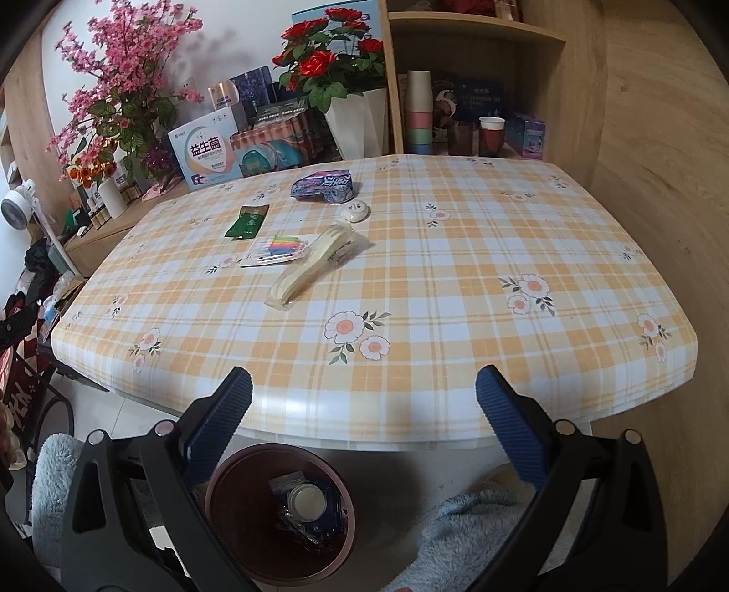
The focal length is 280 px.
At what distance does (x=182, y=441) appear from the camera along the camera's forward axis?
2.37 inches

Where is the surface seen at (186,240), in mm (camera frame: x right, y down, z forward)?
(-351, -101, 464)

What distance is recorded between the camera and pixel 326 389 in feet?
0.74

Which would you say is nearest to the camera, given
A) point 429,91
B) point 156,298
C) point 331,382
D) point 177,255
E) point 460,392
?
point 460,392

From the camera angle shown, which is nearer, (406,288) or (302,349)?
(302,349)

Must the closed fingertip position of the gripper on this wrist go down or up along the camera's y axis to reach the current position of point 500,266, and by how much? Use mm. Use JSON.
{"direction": "up", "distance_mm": 66}

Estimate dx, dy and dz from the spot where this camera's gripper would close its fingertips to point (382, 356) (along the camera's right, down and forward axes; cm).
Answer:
(1.4, 2.1, 11.4)

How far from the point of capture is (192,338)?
0.28 meters

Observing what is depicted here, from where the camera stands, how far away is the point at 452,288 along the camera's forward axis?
0.951 feet

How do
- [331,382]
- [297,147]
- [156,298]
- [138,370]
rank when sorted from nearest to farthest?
[331,382]
[138,370]
[156,298]
[297,147]

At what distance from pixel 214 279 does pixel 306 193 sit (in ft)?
0.69

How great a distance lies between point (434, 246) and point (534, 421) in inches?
11.67

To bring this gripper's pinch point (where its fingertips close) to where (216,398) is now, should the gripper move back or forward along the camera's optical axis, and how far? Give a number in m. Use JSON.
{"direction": "back", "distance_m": 0.046}

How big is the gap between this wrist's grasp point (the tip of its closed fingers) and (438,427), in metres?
0.11

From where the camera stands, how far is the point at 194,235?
471 millimetres

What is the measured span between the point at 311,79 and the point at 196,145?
458mm

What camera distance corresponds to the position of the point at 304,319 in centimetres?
28.6

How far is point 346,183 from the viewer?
0.46 meters

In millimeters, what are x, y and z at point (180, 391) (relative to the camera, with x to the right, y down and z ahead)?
(-197, 107, 239)

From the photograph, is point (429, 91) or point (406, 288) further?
point (429, 91)

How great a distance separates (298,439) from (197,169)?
2.952ft

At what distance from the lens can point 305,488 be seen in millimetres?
463

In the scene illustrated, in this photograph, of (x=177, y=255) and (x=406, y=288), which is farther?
(x=177, y=255)

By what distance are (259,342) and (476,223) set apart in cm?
32.3

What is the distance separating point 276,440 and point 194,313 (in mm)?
201

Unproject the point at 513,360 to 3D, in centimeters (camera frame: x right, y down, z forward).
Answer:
(13.2, 6.1, 22.0)

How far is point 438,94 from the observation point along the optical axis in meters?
0.64
